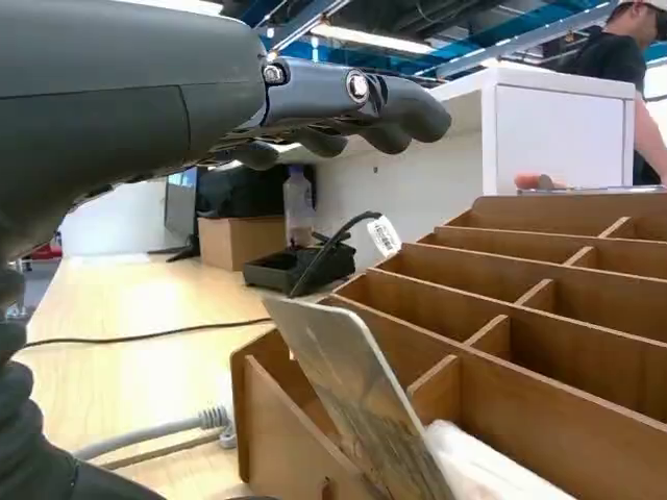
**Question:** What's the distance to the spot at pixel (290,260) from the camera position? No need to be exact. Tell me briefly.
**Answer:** 70 cm, roughly.

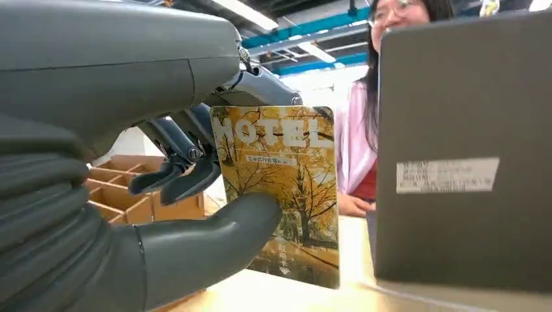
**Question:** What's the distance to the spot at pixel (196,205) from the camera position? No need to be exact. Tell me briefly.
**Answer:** 29 cm, roughly.

